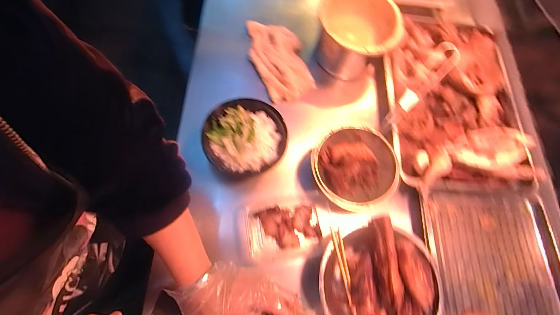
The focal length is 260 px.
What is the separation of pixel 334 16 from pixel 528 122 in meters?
0.567

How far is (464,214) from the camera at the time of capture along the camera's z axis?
1.863 ft

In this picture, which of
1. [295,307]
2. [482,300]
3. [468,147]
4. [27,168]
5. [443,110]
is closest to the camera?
[27,168]

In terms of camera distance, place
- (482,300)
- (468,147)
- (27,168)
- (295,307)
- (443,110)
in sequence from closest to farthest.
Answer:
(27,168), (295,307), (482,300), (468,147), (443,110)

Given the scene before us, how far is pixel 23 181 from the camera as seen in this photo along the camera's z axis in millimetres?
161

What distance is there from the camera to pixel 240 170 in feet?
1.770

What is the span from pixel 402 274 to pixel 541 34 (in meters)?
0.830

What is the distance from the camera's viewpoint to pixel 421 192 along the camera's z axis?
0.555m

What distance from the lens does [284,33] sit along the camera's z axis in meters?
0.689

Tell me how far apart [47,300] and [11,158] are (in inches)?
7.84

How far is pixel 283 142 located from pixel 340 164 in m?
0.124

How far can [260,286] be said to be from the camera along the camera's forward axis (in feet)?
1.130

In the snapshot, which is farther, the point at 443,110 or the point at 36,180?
the point at 443,110

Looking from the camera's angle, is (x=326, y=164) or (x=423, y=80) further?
(x=423, y=80)

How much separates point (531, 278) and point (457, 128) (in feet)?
1.138

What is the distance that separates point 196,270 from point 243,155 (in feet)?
0.807

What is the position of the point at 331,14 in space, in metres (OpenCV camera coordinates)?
(0.130, -0.365, 0.669)

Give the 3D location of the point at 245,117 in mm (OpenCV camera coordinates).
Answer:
(-72, -85, 553)

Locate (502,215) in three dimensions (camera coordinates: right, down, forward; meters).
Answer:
(0.489, 0.129, 0.578)

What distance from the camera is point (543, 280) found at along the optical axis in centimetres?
53.4

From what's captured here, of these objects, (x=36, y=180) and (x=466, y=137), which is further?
(x=466, y=137)

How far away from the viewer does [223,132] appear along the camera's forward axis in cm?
53.6

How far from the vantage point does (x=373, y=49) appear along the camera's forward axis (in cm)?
57.8
